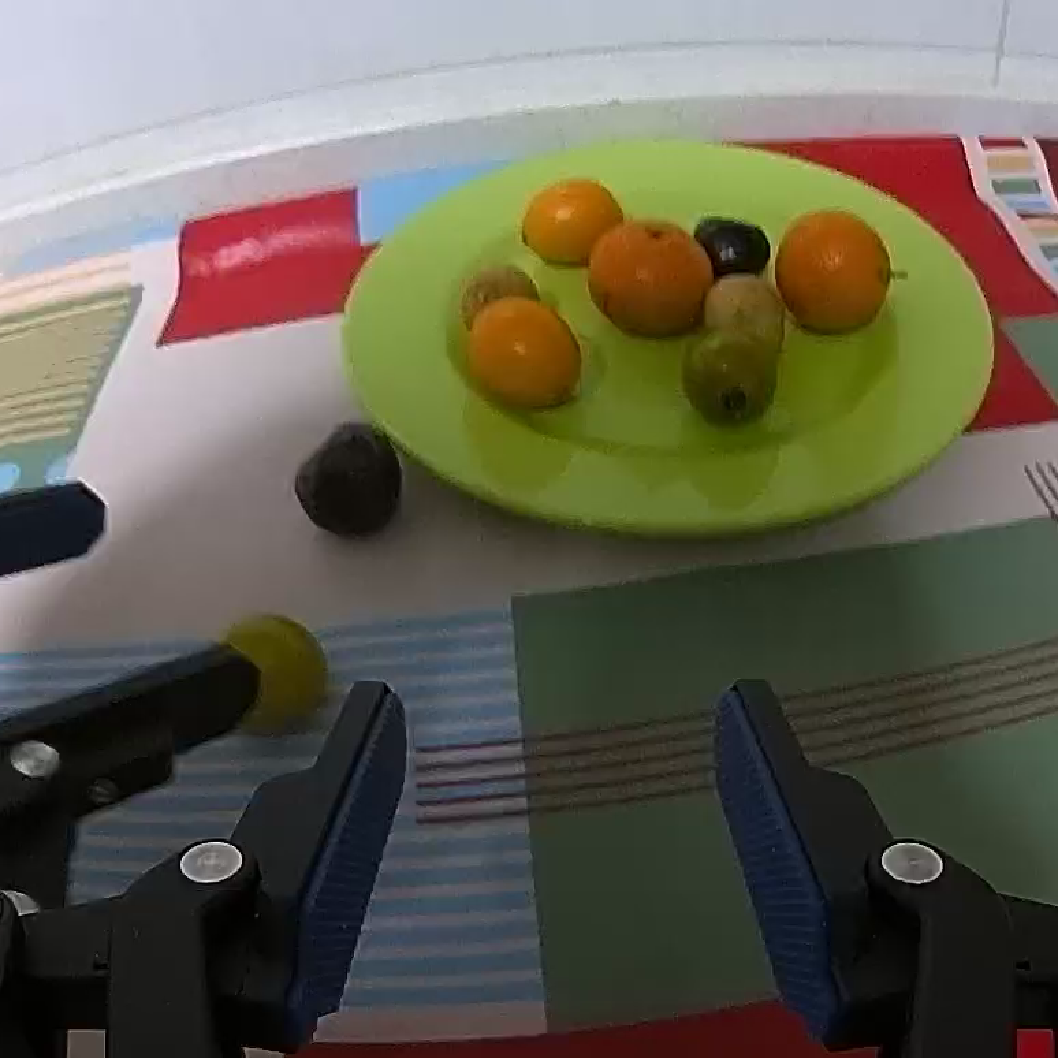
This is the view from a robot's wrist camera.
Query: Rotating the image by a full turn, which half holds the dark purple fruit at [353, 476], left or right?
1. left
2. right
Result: 1. left
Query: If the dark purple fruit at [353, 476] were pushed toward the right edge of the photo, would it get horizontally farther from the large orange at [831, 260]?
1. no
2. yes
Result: 1. no
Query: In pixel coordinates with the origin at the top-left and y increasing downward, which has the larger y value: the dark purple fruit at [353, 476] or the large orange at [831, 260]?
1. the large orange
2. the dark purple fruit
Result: 2. the dark purple fruit
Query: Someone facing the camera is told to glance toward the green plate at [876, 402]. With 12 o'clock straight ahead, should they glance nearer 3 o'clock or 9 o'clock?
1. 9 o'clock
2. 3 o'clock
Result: 1. 9 o'clock
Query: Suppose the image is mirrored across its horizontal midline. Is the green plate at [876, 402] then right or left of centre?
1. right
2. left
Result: 1. right
